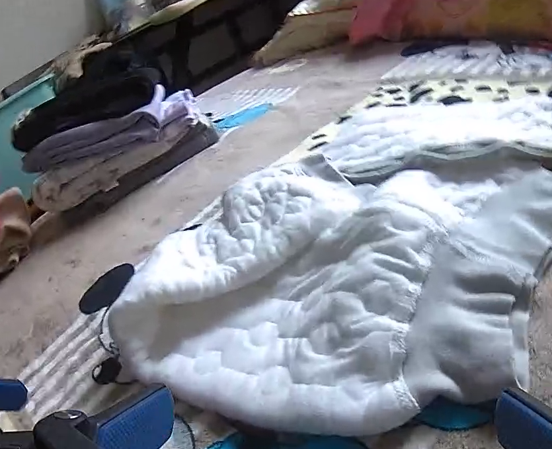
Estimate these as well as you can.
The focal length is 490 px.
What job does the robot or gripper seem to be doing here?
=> It seems to be folding clothes laid out on a bed.
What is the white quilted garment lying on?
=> A patterned bedspread
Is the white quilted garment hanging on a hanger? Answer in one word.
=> No
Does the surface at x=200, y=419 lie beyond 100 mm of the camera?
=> yep
